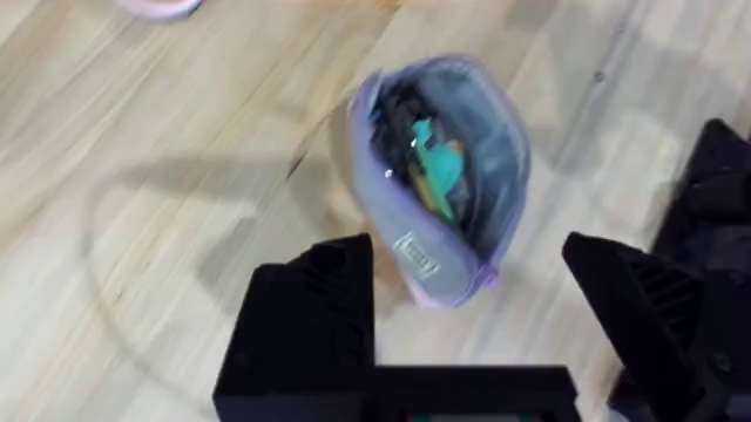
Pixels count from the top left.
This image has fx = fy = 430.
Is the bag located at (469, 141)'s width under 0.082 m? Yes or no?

no

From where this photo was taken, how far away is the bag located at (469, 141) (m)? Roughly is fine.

roughly 0.37 m

